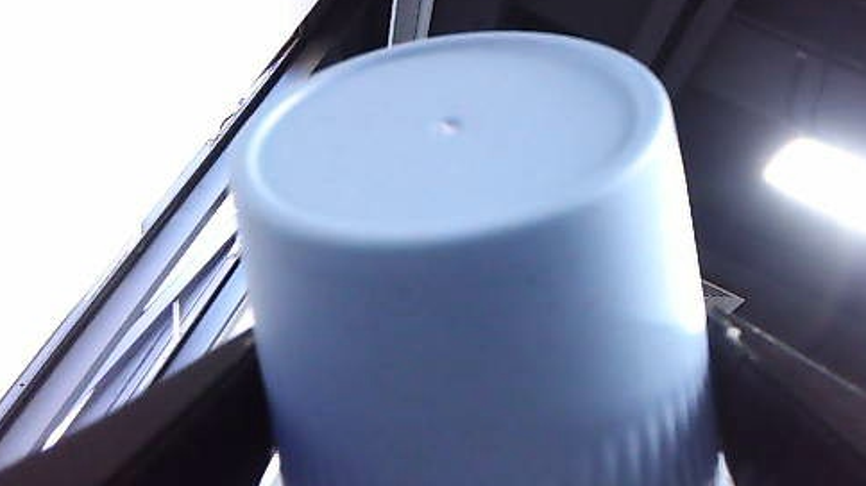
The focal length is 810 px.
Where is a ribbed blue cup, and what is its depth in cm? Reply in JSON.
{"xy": [469, 236], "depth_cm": 8.8}
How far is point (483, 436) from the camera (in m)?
0.093
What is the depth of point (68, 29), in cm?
84.3
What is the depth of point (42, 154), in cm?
89.6
